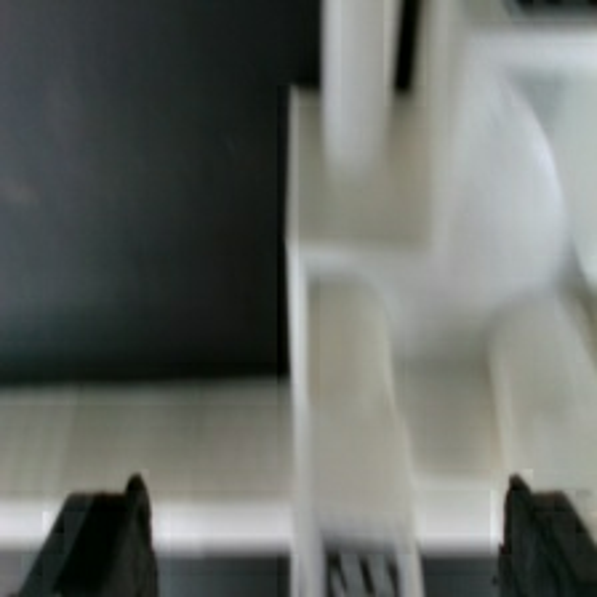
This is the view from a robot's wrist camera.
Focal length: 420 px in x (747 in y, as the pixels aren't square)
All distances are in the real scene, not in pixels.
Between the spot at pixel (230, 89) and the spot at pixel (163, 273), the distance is 5.4 cm.
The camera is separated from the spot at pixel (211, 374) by 17.9 cm.
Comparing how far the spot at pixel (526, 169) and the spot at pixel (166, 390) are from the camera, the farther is the spot at pixel (166, 390).
